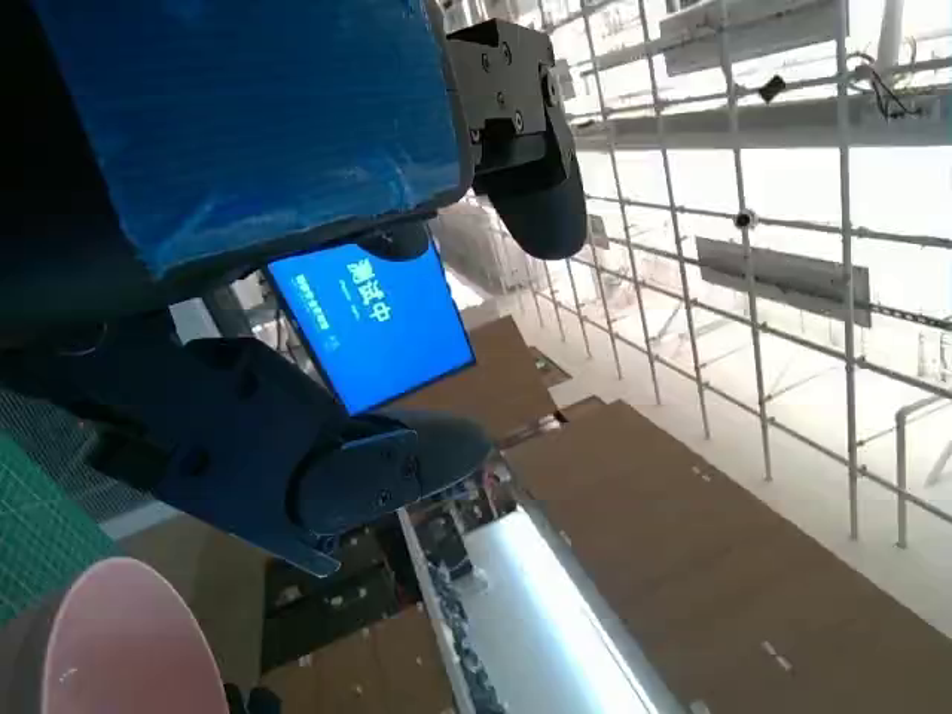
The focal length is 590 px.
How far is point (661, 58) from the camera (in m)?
3.364
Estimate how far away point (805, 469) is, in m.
3.372
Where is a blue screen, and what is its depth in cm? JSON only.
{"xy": [372, 319], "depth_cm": 134.6}
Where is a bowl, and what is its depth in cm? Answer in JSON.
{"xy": [119, 649], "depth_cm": 36.0}
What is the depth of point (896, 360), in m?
2.666
